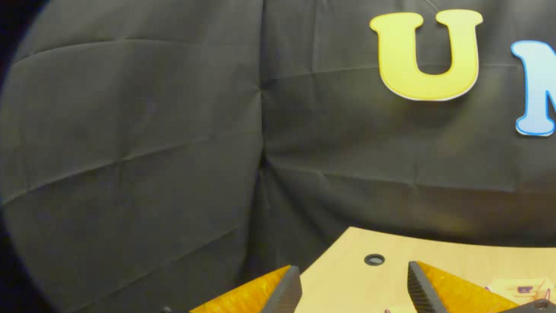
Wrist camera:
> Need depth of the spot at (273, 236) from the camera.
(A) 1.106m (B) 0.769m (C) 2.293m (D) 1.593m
A
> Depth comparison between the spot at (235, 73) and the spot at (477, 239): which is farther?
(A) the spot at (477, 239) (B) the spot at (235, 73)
B
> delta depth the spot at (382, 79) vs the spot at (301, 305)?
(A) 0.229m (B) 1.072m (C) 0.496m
A
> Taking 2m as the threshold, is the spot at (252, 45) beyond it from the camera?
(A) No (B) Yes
A
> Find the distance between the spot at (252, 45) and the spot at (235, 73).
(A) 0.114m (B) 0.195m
B
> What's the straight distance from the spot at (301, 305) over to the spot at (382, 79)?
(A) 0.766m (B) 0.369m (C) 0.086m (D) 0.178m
A
